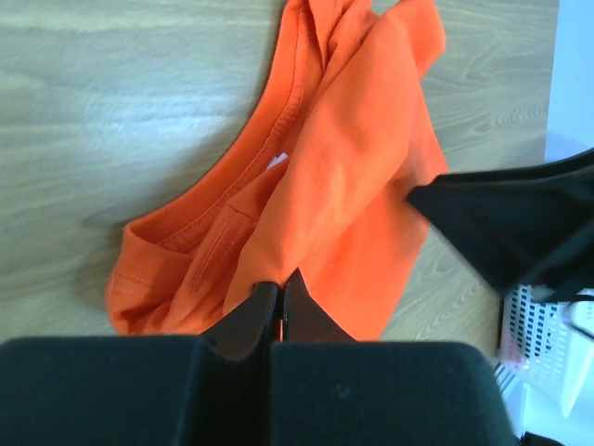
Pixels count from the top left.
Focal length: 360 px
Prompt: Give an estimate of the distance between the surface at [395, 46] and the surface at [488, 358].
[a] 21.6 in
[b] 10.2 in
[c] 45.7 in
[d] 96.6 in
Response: [a]

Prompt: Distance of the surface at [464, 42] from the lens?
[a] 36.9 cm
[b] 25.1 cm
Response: [a]

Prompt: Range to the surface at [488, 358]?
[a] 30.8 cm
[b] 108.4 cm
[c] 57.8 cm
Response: [c]

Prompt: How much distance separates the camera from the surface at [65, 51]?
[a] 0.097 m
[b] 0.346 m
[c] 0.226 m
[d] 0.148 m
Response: [d]

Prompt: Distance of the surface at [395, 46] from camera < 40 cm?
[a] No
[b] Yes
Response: [b]

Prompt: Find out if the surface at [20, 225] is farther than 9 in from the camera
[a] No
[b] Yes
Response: [a]

